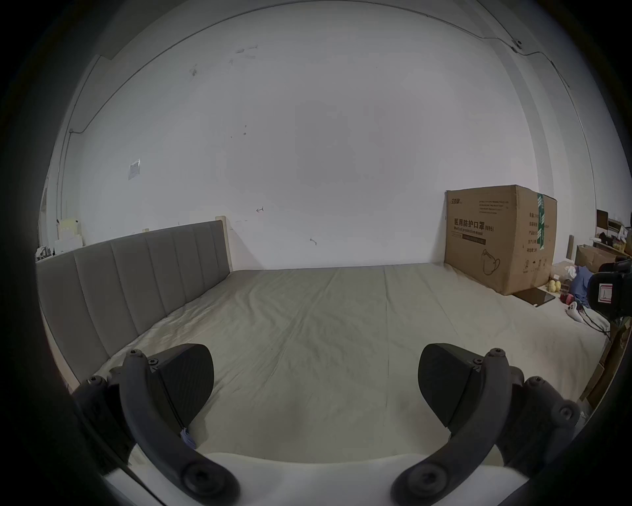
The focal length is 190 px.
3D dist the point at <211, 238> to the point at <367, 392> = 1055 millimeters
deeper of the point at <367, 392> and the point at <211, 238> = the point at <211, 238>
real distance the point at <291, 300> to the point at <427, 191> = 1063 millimeters
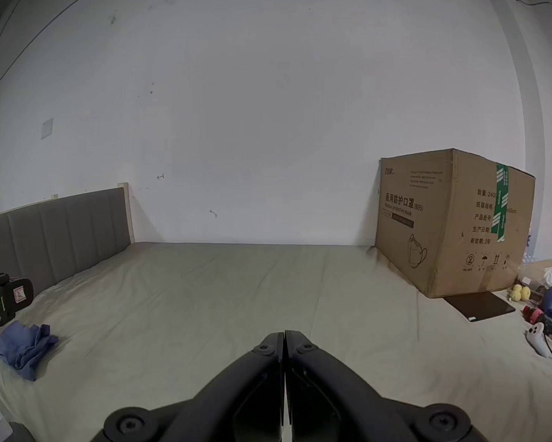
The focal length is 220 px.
3D dist the point at <429, 383> to the point at <460, 182> = 568 millimeters
deeper of the point at <165, 154> and the point at <460, 182> = the point at <165, 154>
real distance the point at <375, 137> to the point at <165, 154> = 1186 millimeters
